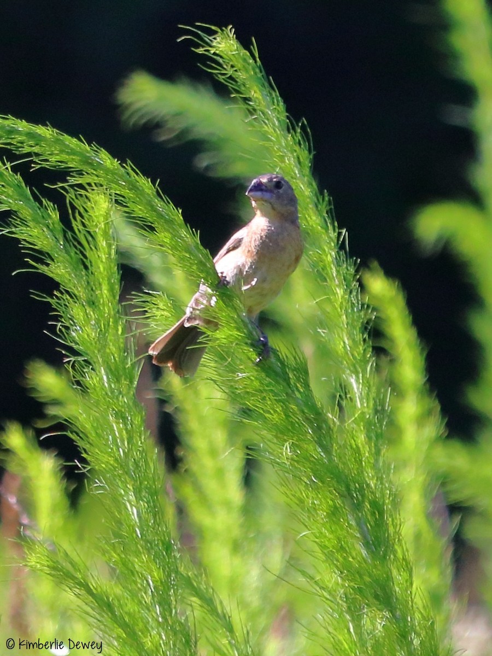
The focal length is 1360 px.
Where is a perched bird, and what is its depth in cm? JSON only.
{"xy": [241, 269], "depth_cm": 83.5}
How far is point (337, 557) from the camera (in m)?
0.555
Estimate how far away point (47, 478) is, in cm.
68.3
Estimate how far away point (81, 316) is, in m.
0.571
